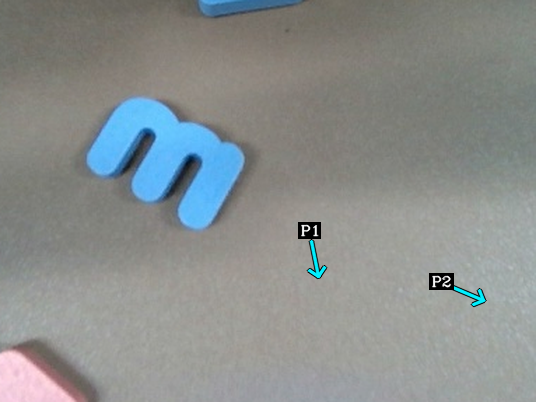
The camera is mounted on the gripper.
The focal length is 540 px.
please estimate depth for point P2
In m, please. 0.148
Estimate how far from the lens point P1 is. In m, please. 0.145
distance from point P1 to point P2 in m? 0.043
